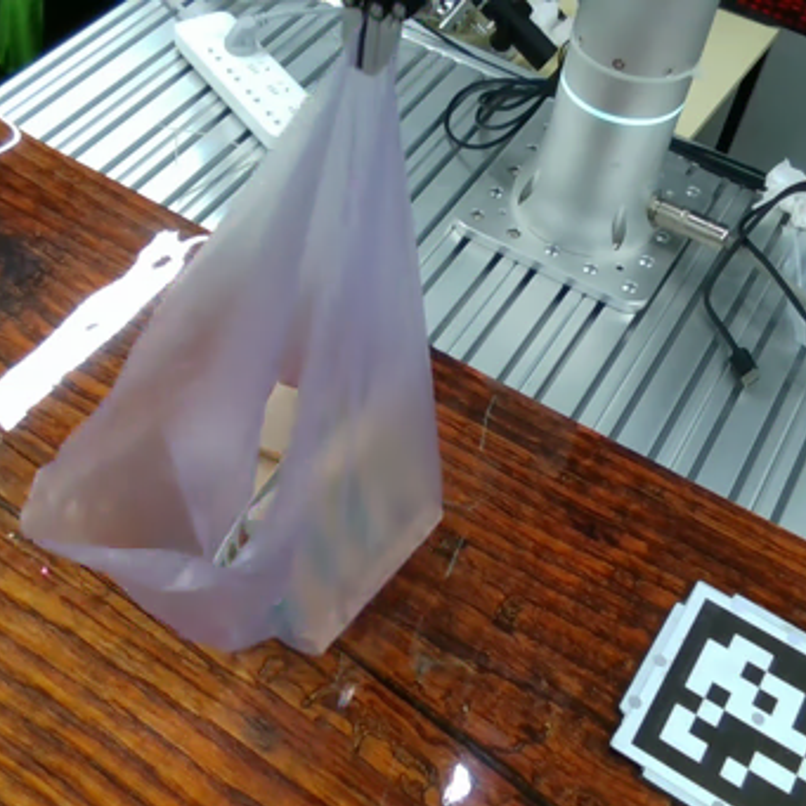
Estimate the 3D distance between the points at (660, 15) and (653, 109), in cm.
9.7
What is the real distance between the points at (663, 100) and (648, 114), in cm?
1.8
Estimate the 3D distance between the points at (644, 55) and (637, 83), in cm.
2.9
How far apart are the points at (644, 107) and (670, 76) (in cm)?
3.6
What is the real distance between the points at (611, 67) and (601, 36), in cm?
2.8
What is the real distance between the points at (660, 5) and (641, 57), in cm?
5.0
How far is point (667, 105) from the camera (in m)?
1.009
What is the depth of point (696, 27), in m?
0.946
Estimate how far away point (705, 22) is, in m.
0.950
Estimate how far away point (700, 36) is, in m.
0.961
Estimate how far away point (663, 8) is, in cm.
92.5
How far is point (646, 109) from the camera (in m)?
1.004
